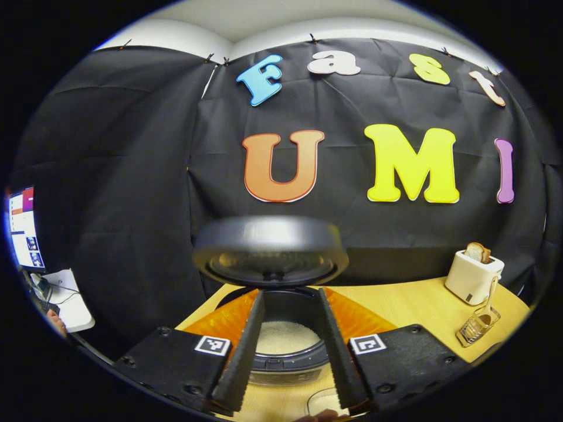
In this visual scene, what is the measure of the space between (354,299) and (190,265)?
2.236 feet

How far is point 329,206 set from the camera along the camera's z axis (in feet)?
1.88

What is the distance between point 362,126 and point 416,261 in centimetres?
55.9

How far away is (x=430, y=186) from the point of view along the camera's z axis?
44.0 centimetres

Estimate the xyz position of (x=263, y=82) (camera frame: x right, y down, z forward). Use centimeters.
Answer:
(-9.2, -64.6, 63.7)

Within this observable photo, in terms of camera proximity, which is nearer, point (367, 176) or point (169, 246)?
point (367, 176)

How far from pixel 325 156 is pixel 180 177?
59.0 cm

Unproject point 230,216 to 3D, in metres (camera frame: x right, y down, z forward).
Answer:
(-0.190, 0.023, 0.675)

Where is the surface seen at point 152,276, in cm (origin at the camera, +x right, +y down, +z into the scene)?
(-54.9, 30.8, 59.3)

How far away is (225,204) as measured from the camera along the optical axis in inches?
26.53

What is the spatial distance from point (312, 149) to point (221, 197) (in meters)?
0.38

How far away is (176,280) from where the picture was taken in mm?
671

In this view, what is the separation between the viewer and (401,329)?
0.185ft

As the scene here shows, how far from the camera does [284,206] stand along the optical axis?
0.62 metres

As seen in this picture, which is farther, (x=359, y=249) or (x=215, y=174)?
(x=215, y=174)

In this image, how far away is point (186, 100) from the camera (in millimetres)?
655

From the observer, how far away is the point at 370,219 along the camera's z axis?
535 millimetres

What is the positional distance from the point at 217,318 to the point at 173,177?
0.75 metres

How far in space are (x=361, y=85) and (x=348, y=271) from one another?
0.78 metres

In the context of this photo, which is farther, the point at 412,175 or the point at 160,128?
the point at 160,128

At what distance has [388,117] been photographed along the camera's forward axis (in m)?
0.46
